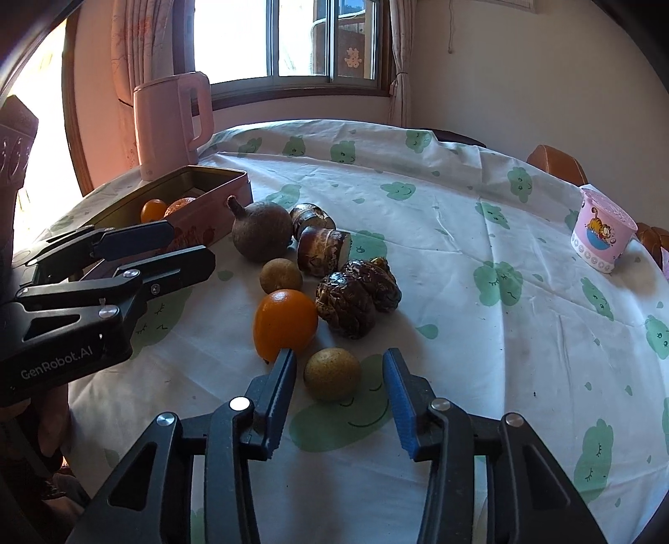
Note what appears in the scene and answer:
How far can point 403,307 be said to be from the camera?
16.3 centimetres

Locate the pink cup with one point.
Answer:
[602,234]

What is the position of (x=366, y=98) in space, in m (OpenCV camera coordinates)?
(0.228, -1.509, 1.635)

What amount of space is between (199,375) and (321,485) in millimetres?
87

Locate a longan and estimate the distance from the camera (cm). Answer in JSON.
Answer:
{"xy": [332, 375], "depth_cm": 10.3}

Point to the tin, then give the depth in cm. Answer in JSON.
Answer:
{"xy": [218, 196], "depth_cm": 20.2}

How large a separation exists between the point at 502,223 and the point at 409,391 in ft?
0.887

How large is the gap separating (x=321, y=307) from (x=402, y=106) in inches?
93.60

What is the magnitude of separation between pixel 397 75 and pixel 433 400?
2.473 metres

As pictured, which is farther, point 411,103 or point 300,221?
point 411,103

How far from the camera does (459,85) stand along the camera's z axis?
5.100ft

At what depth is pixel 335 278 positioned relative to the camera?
137 mm

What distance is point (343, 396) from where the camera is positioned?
108 mm

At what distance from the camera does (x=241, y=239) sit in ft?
0.575

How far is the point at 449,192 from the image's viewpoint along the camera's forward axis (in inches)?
12.18

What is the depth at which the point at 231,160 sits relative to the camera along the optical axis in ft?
1.289

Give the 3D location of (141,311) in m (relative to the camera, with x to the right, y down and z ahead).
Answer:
(-0.080, 0.010, 0.082)

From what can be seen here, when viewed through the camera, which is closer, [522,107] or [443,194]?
[443,194]

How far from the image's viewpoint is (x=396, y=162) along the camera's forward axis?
34.7 centimetres
